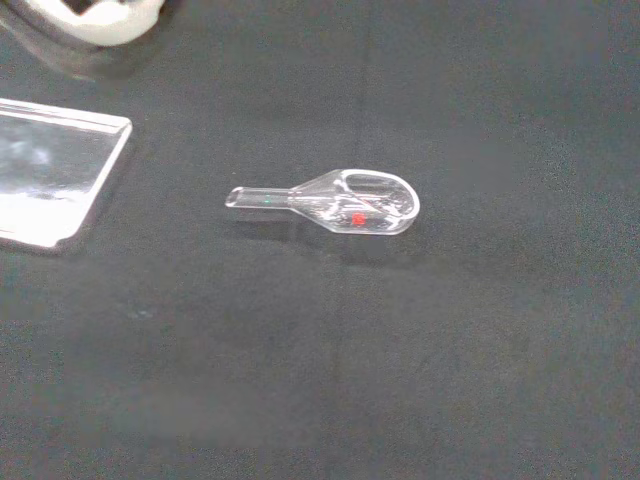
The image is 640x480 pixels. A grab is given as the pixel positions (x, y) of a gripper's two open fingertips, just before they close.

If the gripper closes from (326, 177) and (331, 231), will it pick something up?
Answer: Yes

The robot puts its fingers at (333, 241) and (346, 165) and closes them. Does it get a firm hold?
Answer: Yes

